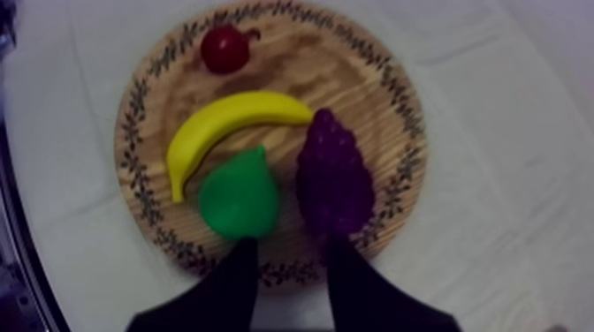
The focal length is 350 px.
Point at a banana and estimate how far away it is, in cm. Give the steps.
Position in the image: (246, 109)
Edge pixels: (168, 169), (287, 95)
Apparent span = sqrt((287 - 168)^2 + (169 - 95)^2) = 140 px
Actual span ≈ 12.2 cm
Distance from the camera = focal length * actual span / apparent span = 350 * 12.2 / 140 = 30.5 cm
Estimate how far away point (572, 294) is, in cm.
32.4
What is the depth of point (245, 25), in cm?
33.6
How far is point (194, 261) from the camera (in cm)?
27.4
